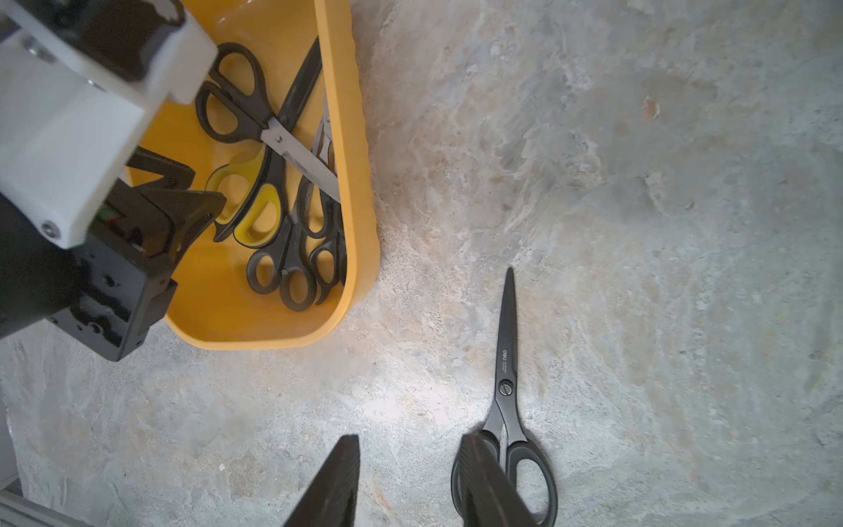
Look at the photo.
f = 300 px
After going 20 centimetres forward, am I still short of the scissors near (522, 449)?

no

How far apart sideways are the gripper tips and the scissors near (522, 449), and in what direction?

right: 7.7 centimetres

